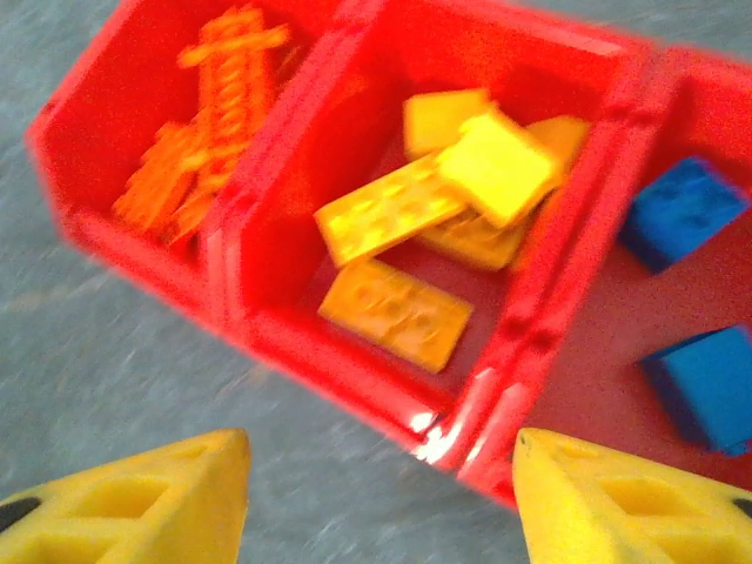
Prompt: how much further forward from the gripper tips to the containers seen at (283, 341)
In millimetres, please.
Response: roughly 100 mm

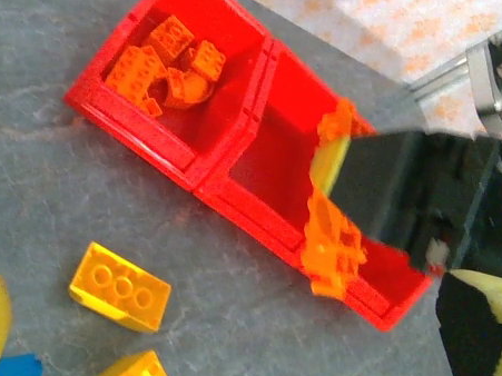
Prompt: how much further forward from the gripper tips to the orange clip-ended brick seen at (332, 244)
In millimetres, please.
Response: roughly 126 mm

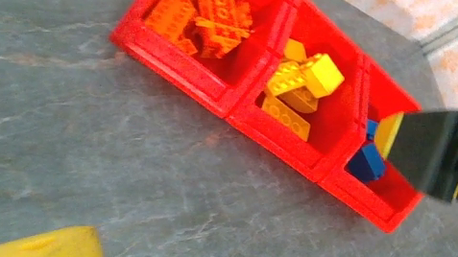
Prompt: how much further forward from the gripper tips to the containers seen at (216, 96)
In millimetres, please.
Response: roughly 241 mm

